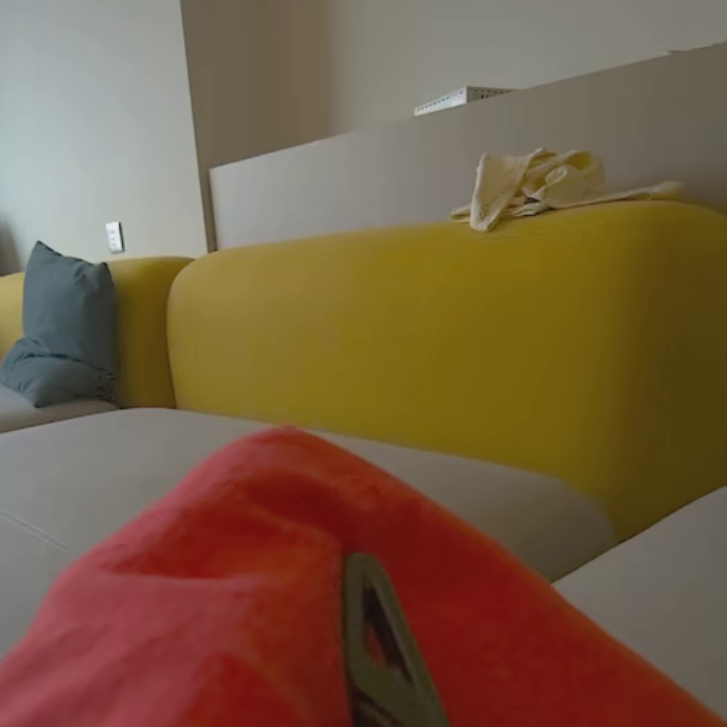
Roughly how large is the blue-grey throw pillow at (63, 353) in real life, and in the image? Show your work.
Actual span ≈ 31.5 cm
Edge pixels: (50, 405), (87, 263)
Span in pixels = √((87 − 50)² + (405 − 263)²) = 147 px
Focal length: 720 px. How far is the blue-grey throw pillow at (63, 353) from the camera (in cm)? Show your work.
Distance = focal length × actual span / span in pixels = 720 × 31.5 / 147 = 154.3 cm
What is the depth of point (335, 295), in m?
1.142
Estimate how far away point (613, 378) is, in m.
0.812
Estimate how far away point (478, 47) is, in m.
1.412
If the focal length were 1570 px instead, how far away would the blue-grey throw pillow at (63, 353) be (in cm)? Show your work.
Distance = focal length × actual span / span in pixels = 1570 × 31.5 / 147 = 336.4 cm
